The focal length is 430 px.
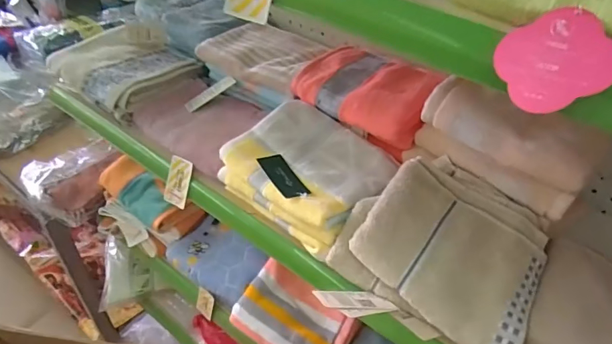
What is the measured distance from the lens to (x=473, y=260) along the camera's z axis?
44.0 centimetres

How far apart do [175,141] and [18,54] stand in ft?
3.544

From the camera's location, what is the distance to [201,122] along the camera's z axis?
68.5 centimetres

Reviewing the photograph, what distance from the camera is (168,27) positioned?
77.6cm

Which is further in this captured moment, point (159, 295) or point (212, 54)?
point (159, 295)

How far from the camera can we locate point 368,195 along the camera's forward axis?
20.88 inches

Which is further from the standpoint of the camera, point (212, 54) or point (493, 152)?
point (212, 54)

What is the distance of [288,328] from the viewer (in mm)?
723

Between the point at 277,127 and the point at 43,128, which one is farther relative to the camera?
the point at 43,128

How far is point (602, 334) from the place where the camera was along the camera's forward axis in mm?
403

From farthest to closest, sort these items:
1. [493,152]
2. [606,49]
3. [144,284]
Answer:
[144,284] > [493,152] > [606,49]

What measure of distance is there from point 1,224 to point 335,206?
62.61 inches

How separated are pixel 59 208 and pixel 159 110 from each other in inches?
16.49

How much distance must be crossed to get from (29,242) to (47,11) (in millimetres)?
826

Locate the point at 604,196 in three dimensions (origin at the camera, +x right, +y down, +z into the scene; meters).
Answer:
(0.440, 0.036, 0.639)

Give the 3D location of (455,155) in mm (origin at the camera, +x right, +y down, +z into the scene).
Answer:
(186, -20, 542)

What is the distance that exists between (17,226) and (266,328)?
132.7cm

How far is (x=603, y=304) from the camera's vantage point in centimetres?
42.3

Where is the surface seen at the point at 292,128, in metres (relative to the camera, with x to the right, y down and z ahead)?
(-0.019, -0.059, 0.591)

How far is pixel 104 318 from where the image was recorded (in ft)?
4.048

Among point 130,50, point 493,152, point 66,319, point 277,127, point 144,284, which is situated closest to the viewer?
point 493,152

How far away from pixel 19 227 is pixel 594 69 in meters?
1.839

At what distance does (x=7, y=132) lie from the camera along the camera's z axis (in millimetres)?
1103
